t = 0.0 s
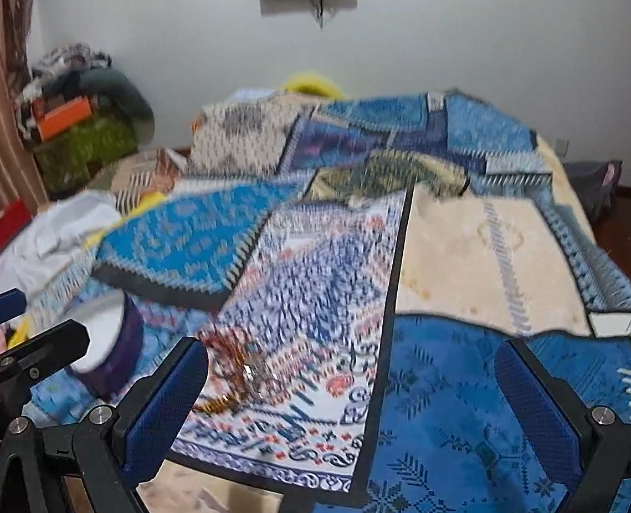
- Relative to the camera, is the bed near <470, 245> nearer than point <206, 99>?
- Yes.
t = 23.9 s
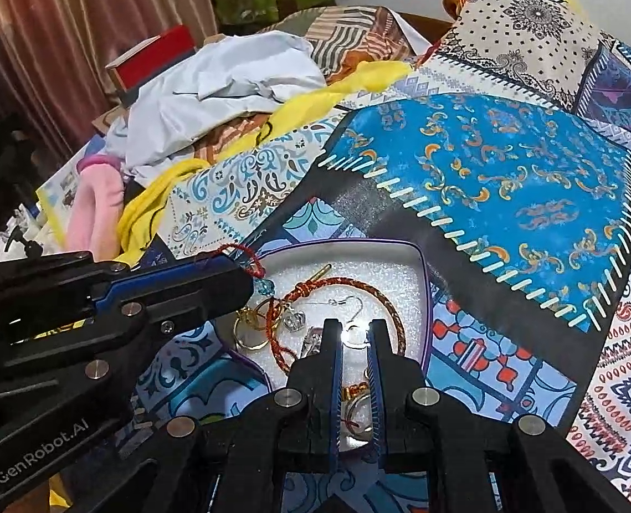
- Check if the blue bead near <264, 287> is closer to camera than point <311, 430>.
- No.
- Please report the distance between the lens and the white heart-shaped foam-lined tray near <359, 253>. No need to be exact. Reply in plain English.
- The camera is separated from the white heart-shaped foam-lined tray near <359, 253> by 17 centimeters.
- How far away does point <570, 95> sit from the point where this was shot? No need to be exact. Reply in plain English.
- The distance between the lens and point <570, 95> is 33 centimeters.
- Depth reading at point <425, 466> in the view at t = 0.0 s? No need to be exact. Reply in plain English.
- From where the picture was taken, point <425, 466> in the view at t = 0.0 s is about 13 centimeters away.
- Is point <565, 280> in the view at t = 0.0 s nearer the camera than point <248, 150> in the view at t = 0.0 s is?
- Yes.
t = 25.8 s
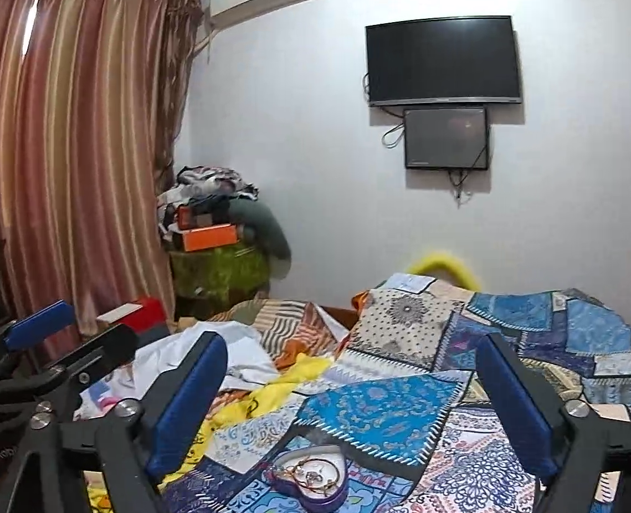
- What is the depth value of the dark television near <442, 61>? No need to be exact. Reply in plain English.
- The distance from the camera to the dark television near <442, 61> is 131 centimeters.
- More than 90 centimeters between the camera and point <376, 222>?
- Yes.
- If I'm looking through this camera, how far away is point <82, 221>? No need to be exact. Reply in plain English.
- Point <82, 221> is at a depth of 155 centimeters.
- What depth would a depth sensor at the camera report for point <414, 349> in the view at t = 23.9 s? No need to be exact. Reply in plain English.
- Point <414, 349> in the view at t = 23.9 s is at a depth of 14 centimeters.
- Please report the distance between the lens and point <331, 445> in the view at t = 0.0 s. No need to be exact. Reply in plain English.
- Point <331, 445> in the view at t = 0.0 s is at a depth of 15 centimeters.
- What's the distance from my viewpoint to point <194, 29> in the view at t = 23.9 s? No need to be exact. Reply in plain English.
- Point <194, 29> in the view at t = 23.9 s lies at roughly 134 centimeters from the camera.
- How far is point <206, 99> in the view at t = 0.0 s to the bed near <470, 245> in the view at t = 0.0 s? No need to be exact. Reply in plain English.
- The distance of point <206, 99> in the view at t = 0.0 s from the bed near <470, 245> in the view at t = 0.0 s is about 159 centimeters.
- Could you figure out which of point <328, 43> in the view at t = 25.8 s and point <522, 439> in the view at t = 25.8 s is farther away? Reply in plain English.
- Comparing how far point <328, 43> in the view at t = 25.8 s and point <522, 439> in the view at t = 25.8 s are from the camera, the farther is point <328, 43> in the view at t = 25.8 s.
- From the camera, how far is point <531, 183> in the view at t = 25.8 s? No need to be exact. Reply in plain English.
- Seen from the camera, point <531, 183> in the view at t = 25.8 s lies at a depth of 132 centimeters.
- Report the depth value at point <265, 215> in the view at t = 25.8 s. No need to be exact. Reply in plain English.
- Point <265, 215> in the view at t = 25.8 s appears at a camera distance of 184 centimeters.
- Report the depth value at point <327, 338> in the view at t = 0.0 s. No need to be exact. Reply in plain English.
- Point <327, 338> in the view at t = 0.0 s appears at a camera distance of 22 centimeters.
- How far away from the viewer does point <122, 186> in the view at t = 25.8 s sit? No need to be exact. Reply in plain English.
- The scene depth at point <122, 186> in the view at t = 25.8 s is 173 centimeters.
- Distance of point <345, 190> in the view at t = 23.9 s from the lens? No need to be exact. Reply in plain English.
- Along the camera's viewing axis, point <345, 190> in the view at t = 23.9 s is 21 centimeters out.
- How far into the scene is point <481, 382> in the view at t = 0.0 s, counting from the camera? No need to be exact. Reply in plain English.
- Point <481, 382> in the view at t = 0.0 s appears at a camera distance of 18 centimeters.
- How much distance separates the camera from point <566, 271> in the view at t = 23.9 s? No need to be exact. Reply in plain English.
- The distance between the lens and point <566, 271> in the view at t = 23.9 s is 16 centimeters.
